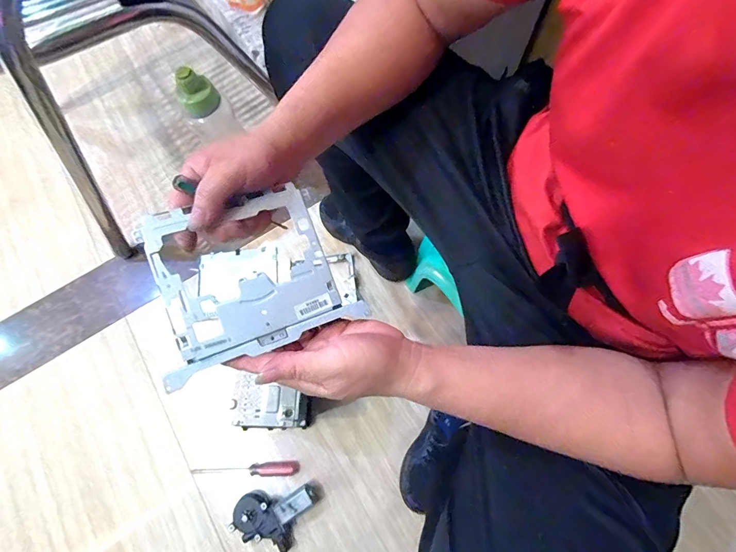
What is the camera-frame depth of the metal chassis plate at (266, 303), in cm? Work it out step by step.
Edges: (163, 385), (368, 306)
True size parallel to the image plane ≈ 19.0 cm
Apparent size = √((368 - 163)² + (385 - 306)²) = 220 px
Focal length ≈ 360 px
Distance from the camera = focal length × true size / apparent size = 360 × 19.0 / 220 = 31.1 cm
